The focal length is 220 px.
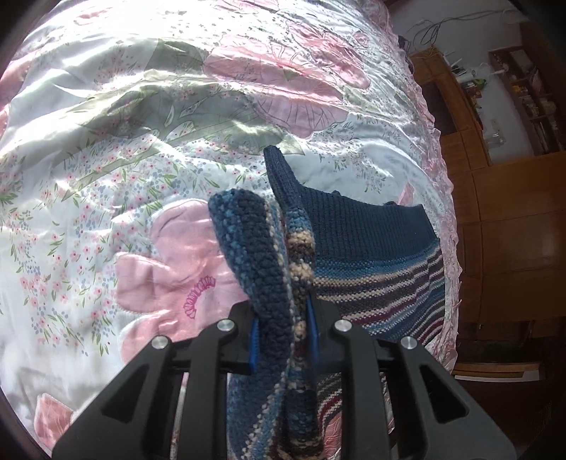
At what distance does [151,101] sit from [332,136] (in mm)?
234

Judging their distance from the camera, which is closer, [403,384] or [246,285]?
[403,384]

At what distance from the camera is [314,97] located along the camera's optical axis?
26.9 cm

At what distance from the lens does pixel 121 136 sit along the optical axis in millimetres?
133

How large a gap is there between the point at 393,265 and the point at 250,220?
25.3cm

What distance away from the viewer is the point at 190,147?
177 mm

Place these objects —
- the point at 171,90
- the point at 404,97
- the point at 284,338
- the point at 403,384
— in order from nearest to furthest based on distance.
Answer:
1. the point at 403,384
2. the point at 284,338
3. the point at 171,90
4. the point at 404,97

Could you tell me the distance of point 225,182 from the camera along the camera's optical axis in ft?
0.645

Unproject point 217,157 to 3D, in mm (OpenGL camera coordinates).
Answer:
(-64, 72, -192)

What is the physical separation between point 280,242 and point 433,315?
0.433 metres

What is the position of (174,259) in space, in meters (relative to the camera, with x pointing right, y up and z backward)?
(-0.093, -0.023, -0.166)

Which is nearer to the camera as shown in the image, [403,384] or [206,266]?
[403,384]

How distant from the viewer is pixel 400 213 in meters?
0.323

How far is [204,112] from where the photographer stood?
179 millimetres

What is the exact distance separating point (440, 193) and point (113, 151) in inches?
26.88

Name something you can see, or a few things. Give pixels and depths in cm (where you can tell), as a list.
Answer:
- flowered bedspread (142, 159): 15.1 cm
- wooden cabinet (513, 248)

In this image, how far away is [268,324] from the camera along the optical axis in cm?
8.6

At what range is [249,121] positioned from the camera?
0.690 ft
